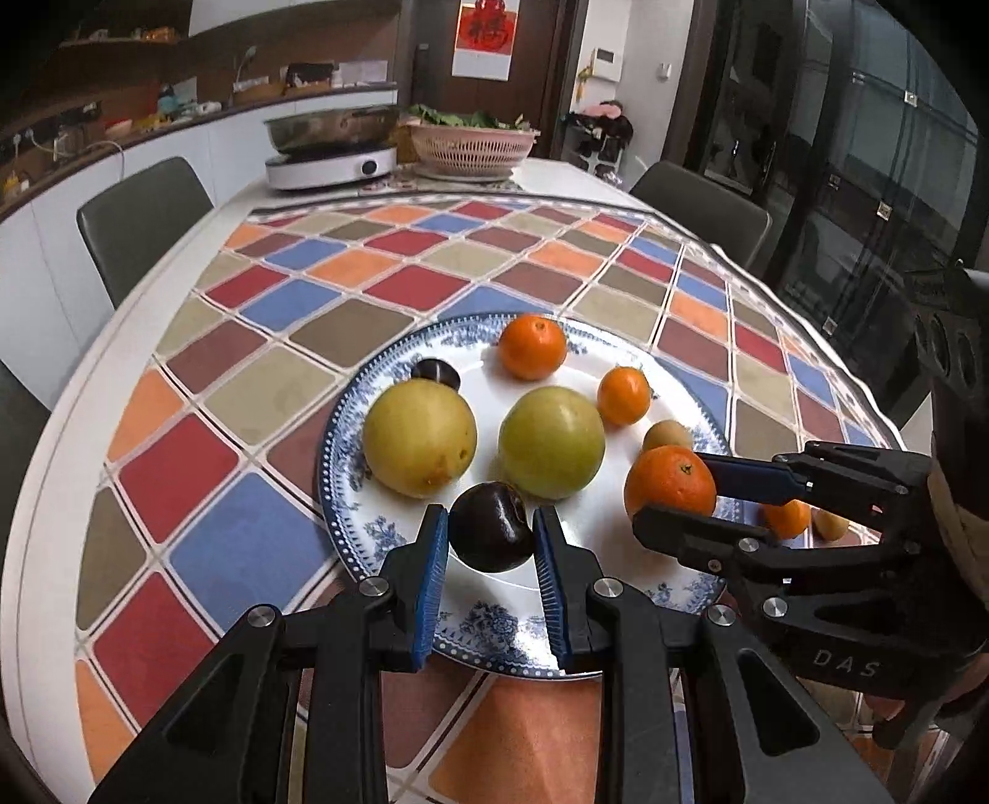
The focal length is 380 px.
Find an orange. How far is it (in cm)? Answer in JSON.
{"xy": [533, 341], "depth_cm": 20.6}
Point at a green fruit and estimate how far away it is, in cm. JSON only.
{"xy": [551, 439], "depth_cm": 14.9}
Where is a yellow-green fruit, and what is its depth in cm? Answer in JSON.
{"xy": [420, 428], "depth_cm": 14.0}
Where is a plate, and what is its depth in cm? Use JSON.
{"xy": [492, 626], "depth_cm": 12.3}
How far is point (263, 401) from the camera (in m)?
0.19
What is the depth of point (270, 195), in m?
0.50
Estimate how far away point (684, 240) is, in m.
0.52
